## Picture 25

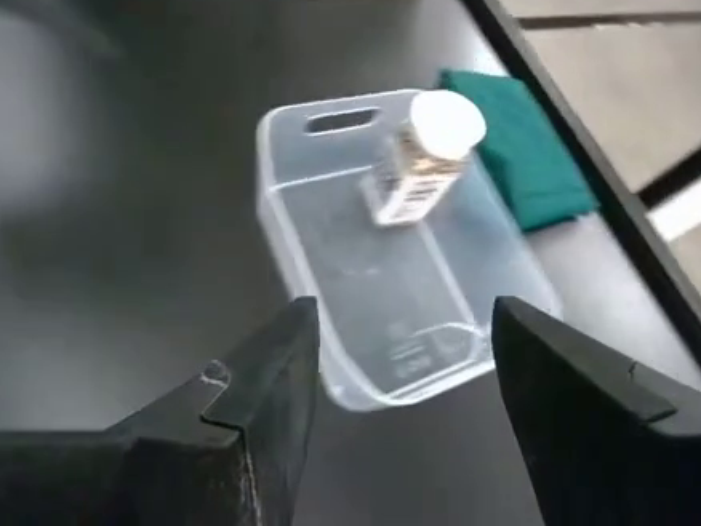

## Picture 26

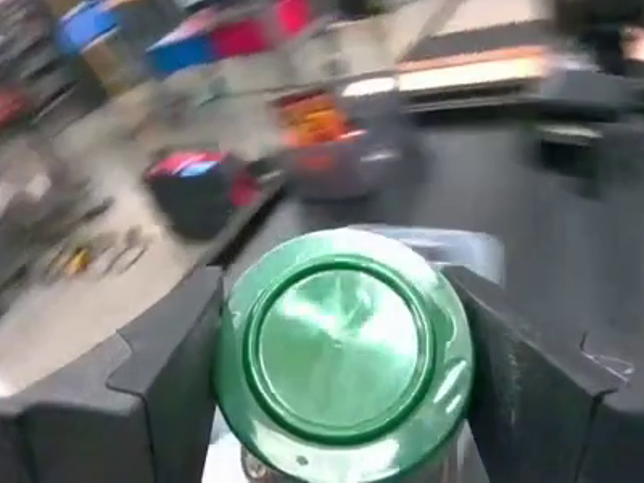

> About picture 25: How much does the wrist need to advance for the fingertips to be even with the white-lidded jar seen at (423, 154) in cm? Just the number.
24.3
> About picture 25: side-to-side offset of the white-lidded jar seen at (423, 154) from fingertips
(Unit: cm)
right by 2.7
